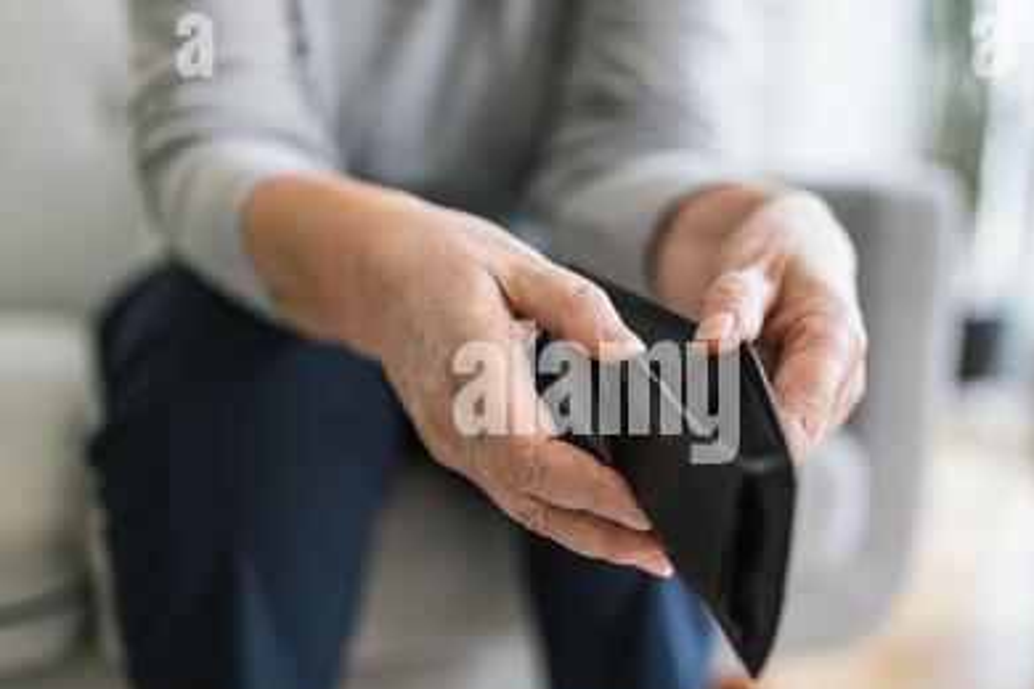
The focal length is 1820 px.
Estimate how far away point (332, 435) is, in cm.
89.2
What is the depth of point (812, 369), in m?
0.684
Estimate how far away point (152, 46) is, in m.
0.898
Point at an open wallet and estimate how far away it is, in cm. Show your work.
Pixel: (698, 467)
Edges: (581, 271), (772, 642)
Size in the image = √((772 − 581)² + (642 − 271)²) = 417 px
Physical size ≈ 14.0 cm
Depth = focal length × physical size ÷ size in the image = 1820 × 14.0 ÷ 417 = 61.1 cm
